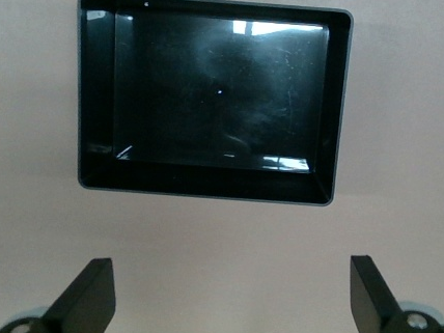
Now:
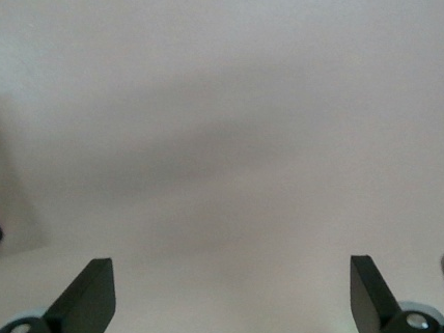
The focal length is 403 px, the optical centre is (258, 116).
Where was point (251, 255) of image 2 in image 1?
[163, 260]
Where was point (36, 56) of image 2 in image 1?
out of view
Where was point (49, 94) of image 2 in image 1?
[19, 34]
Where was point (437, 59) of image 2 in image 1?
[399, 129]
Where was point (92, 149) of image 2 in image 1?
[42, 103]
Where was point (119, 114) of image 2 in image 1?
hidden
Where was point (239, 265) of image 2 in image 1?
[147, 266]
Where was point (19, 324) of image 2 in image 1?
on the gripper
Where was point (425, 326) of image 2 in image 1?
on the gripper
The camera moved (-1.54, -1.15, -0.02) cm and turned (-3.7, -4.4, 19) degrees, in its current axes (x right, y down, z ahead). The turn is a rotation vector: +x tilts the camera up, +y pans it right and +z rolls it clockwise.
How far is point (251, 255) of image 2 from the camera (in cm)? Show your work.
Match in image 1: (163, 260)
Lens distortion: small
With the camera's turn undone = (163, 260) rotated by (3.7, 4.4, -19) degrees = (242, 248)
Parallax in x = 242 - 251 = -9 px, too small to triangulate
Depth by eye: about 65.1 cm
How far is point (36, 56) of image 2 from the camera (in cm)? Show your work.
Match in image 1: out of view, so can't triangulate
Depth by eye: about 58.1 cm
